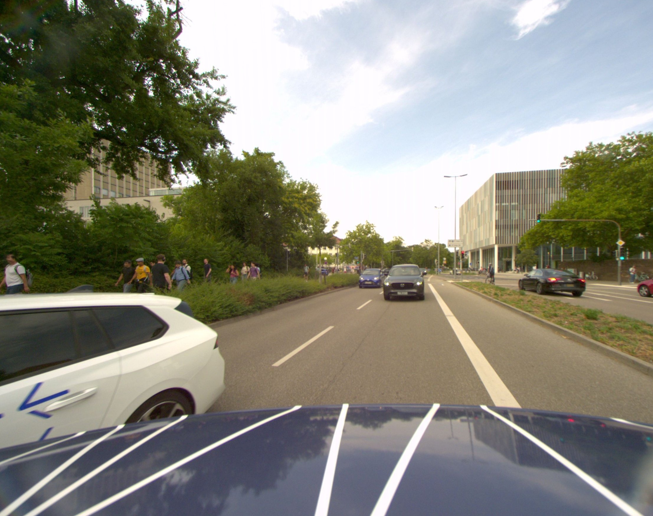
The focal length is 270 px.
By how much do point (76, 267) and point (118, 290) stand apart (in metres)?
1.51

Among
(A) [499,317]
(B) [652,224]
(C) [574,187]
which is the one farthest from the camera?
(C) [574,187]

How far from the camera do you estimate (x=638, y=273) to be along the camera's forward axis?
77.7 feet

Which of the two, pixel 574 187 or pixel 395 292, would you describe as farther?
pixel 574 187

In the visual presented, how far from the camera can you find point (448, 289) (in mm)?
17814

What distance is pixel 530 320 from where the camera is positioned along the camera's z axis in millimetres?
6889

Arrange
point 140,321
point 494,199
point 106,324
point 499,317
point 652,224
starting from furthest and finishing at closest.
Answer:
point 494,199 → point 652,224 → point 499,317 → point 140,321 → point 106,324

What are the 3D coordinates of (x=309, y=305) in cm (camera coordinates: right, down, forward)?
(-71, 214, 1218)

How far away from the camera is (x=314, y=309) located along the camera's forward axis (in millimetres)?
11016

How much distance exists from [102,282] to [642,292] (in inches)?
1213

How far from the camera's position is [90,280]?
434 inches

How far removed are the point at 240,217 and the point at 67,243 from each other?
1039 centimetres

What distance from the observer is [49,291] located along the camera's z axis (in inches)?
376

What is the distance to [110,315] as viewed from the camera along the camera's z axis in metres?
2.35

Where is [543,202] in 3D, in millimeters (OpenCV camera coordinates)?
(59307, -15054, 69119)

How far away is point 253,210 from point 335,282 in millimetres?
8848

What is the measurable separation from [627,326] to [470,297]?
6.59 meters

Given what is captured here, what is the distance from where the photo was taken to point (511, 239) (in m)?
70.8

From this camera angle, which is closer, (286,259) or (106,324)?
(106,324)

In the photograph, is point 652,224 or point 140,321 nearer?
point 140,321

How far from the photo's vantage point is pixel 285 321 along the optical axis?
8564 mm

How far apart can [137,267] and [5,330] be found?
11839 millimetres

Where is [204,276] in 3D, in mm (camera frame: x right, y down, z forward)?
(-6837, 1075, 15816)
